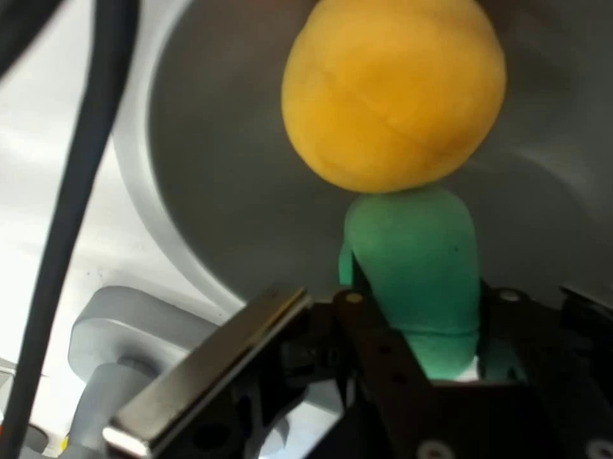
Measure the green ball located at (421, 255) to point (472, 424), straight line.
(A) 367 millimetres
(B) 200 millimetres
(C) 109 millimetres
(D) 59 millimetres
D

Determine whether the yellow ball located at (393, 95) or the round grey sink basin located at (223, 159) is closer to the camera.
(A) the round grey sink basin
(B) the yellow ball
B

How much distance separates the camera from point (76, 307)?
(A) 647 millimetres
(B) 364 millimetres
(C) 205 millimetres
C

